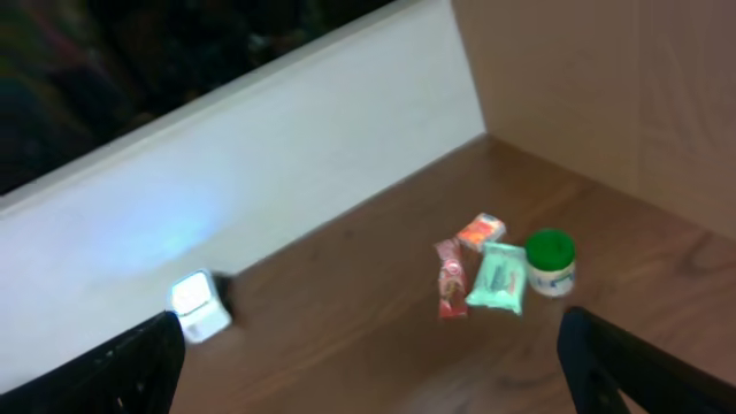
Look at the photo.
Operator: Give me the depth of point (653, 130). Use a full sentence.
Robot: Measured from the camera, point (653, 130) is 565 millimetres away.
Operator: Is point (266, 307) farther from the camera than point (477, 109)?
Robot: Nope
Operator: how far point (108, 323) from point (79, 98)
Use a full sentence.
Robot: Measured in 3D, the distance from point (108, 323) to point (79, 98) is 482 millimetres.
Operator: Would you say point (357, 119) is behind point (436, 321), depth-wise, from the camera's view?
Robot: Yep
